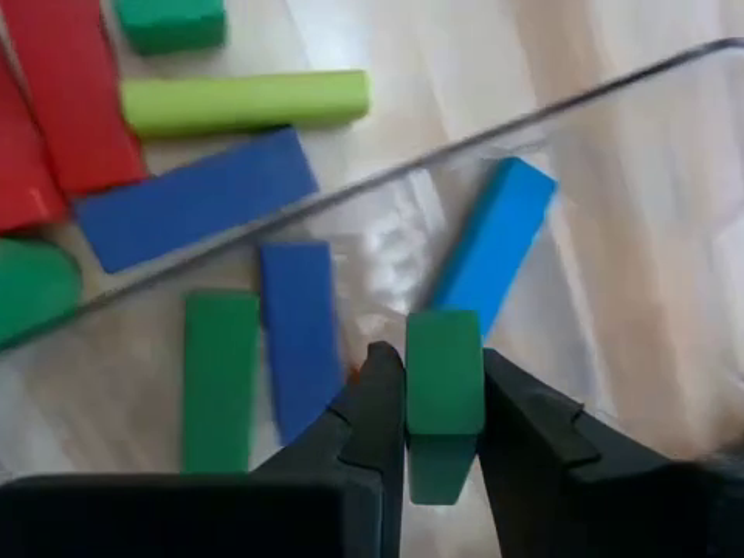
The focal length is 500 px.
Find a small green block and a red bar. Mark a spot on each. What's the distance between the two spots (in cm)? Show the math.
Small green block: pixel (169, 25), depth ≈ 14.4 cm
Red bar: pixel (55, 28), depth ≈ 14.4 cm
Offset across the image ≈ 3.4 cm
Depth offset = 14.4 - 14.4 = 0.0 cm
Total distance = √(offset across the image² + depth offset²) = √(3.4² + 0.0²) = 3.4 cm
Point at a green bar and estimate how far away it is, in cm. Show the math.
Position in the image: (183, 107)
Edges: (123, 110), (368, 98)
Apparent size = √((368 - 123)² + (110 - 98)²) = 245 px
Real size ≈ 7.5 cm
Distance from the camera = focal length × real size / apparent size = 500 × 7.5 / 245 = 15.3 cm
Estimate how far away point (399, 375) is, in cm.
8.9
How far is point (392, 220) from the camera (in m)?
0.200
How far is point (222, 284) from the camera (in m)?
0.181
